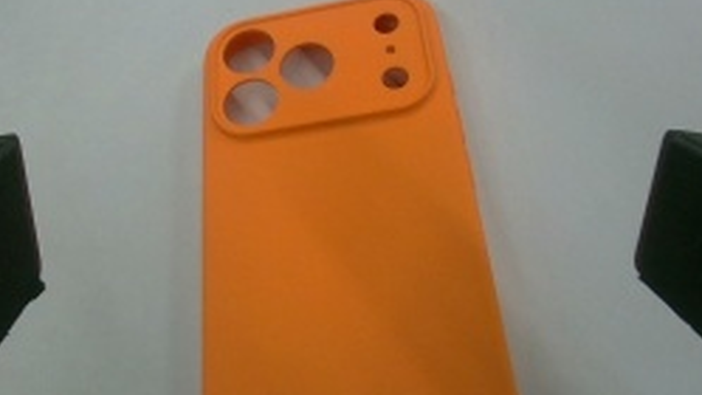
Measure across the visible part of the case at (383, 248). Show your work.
Physical size ≈ 7.4 cm
Opposite edges: (204, 248), (486, 248)
Size in the image = 486 − 204 = 282 px
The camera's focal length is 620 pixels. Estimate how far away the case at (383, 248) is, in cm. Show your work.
Depth = focal length × physical size / size in the image = 620 × 7.4 / 282 = 16.3 cm
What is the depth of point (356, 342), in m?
0.15
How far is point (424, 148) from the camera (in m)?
0.17
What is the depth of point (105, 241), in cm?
18.9
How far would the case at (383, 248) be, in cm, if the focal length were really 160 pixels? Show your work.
Depth = focal length × physical size / size in the image = 160 × 7.4 / 282 = 4.2 cm
